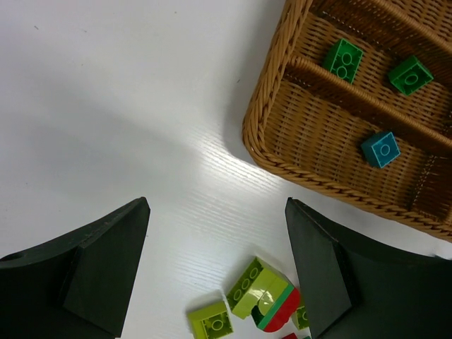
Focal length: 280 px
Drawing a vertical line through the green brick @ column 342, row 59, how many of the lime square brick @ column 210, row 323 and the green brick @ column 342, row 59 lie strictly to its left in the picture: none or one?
one
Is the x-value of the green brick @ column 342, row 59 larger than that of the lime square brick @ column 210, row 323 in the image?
yes
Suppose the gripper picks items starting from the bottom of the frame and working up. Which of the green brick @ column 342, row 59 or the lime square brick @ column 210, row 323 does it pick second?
the green brick
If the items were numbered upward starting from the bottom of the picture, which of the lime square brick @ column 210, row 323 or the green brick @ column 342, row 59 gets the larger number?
the green brick
